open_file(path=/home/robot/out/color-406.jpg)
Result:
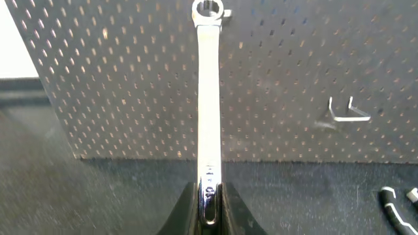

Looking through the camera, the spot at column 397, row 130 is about 313 millimetres away.
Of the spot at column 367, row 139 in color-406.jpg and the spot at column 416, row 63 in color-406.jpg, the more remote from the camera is the spot at column 367, row 139 in color-406.jpg.
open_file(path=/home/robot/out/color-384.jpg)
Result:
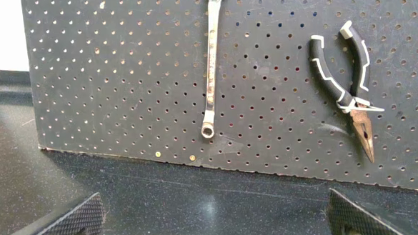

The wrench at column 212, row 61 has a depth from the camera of 293 millimetres.
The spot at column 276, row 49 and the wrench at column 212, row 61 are 81 millimetres apart.
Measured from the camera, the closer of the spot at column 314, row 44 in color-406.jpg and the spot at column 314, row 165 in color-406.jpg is the spot at column 314, row 44 in color-406.jpg.
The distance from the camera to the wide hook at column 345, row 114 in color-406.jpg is 308 millimetres.
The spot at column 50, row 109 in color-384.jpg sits 361 millimetres from the camera.
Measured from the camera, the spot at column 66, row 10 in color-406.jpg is 271 millimetres away.
